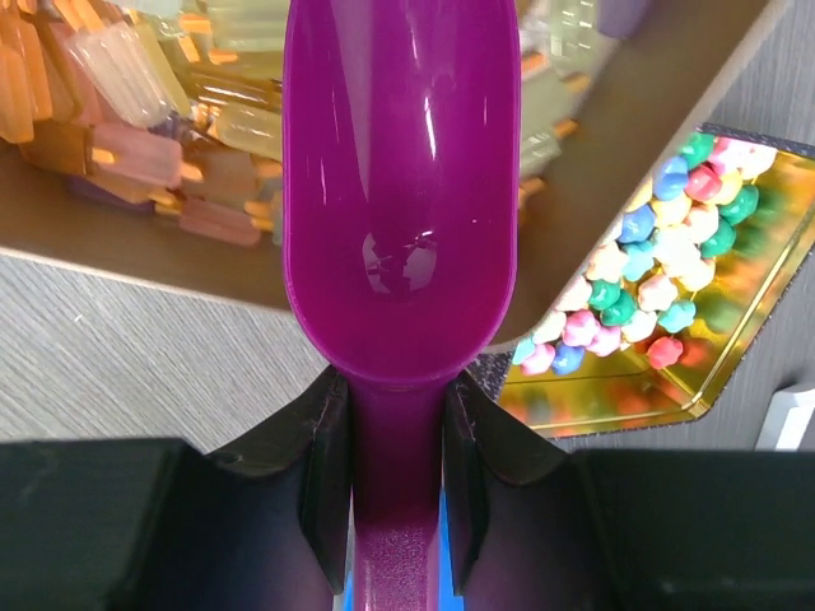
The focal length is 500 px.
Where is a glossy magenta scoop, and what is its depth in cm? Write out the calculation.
Position in the image: (403, 88)
Endpoints: (293, 305), (506, 305)
Span in the image = 506 - 293 = 213 px
Actual span ≈ 5.0 cm
Depth = focal length · actual span / span in the image = 500 · 5.0 / 213 = 11.7 cm
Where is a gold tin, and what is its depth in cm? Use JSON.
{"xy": [615, 393], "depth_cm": 32.0}
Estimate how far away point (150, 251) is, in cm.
15.3
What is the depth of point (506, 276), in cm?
11.8
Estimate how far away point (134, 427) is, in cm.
24.7
